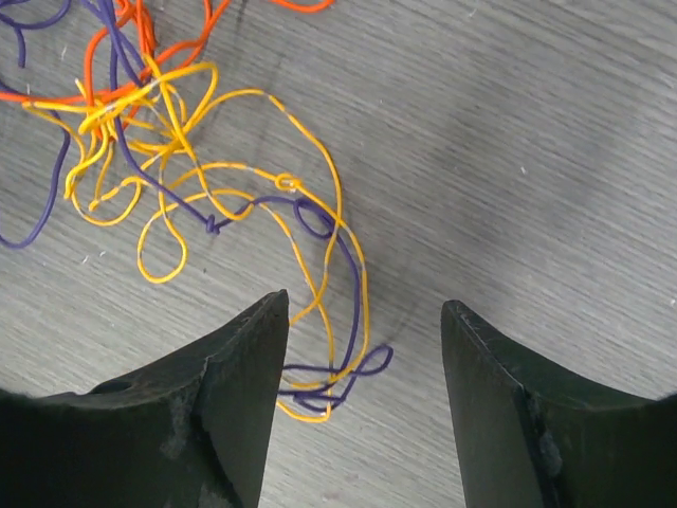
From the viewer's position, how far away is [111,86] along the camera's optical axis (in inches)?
6.98

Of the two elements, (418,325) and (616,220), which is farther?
(418,325)

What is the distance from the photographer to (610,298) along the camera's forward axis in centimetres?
15.5

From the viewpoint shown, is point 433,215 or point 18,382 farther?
point 18,382

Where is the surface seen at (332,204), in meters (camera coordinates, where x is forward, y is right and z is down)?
(0.171, -0.002, -0.018)

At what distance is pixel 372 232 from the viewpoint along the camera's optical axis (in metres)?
0.170

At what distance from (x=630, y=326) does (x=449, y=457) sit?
89 millimetres

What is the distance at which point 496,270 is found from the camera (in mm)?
162

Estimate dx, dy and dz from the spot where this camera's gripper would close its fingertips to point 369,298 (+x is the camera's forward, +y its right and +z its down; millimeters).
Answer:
(28, 4, 0)

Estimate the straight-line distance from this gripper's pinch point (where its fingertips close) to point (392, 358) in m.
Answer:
0.043

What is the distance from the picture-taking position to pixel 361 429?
0.635ft

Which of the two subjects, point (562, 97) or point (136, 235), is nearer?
point (562, 97)

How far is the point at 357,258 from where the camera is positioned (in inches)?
6.86

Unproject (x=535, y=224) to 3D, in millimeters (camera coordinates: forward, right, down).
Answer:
(155, 69, -10)

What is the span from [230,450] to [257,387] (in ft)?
0.072

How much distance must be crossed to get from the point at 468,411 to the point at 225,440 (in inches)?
2.17

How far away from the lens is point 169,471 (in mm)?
66

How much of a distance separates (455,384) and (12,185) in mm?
200

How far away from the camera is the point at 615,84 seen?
0.138m

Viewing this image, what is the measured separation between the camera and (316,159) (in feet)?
0.551

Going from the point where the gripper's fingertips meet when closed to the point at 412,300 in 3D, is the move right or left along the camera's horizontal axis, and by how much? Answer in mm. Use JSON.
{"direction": "right", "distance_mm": 20}

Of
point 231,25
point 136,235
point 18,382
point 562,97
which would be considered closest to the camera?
point 562,97

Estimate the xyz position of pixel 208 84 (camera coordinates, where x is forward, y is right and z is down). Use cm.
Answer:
(17.1, -4.7, -6.2)

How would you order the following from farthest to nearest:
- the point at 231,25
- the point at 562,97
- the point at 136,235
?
the point at 136,235 > the point at 231,25 > the point at 562,97

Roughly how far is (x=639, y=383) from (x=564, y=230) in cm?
6.5

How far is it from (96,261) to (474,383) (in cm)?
17.1

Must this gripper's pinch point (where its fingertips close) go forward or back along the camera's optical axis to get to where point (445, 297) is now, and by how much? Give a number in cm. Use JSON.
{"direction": "forward", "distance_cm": 2.0}
